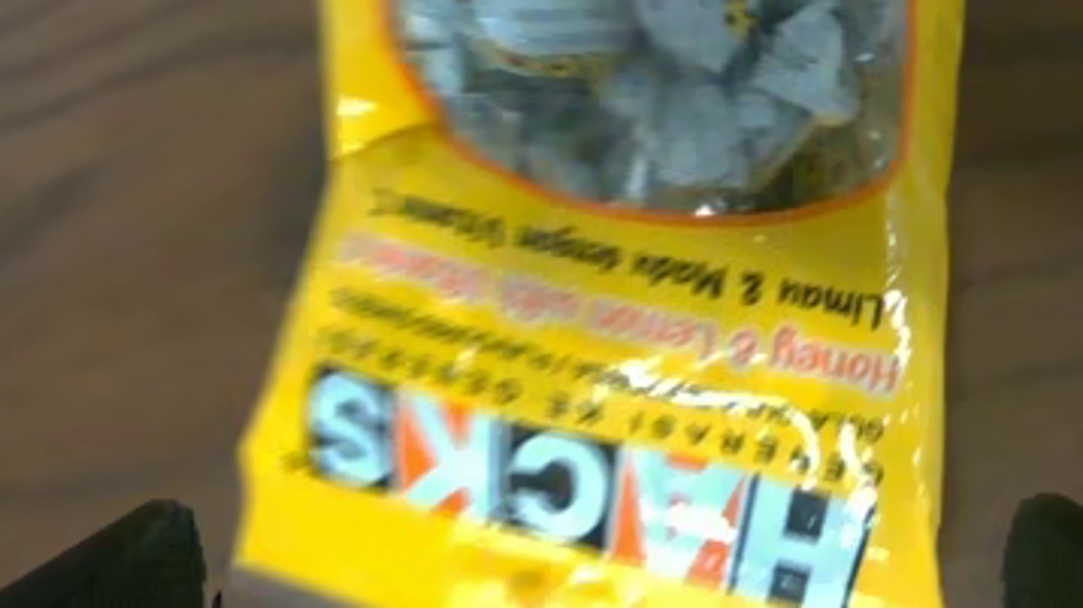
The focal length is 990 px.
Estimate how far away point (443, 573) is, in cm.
16.0
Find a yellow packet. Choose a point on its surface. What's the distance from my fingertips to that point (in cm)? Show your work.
Where the fingertips would meet: at (587, 576), depth: about 9.5 cm
Yellow packet: at (594, 443), depth: about 14.7 cm
Forward = object depth - fingertip depth = 14.7 - 9.5 = 5.2 cm
Right of the fingertips: about 0.1 cm
Down from the fingertips: about -0.1 cm
Total distance = sqrt(forward^2 + right^2 + down^2) = sqrt(5.2^2 + 0.1^2 + (-0.1)^2) = 5.2 cm
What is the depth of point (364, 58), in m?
0.161
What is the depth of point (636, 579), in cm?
15.0
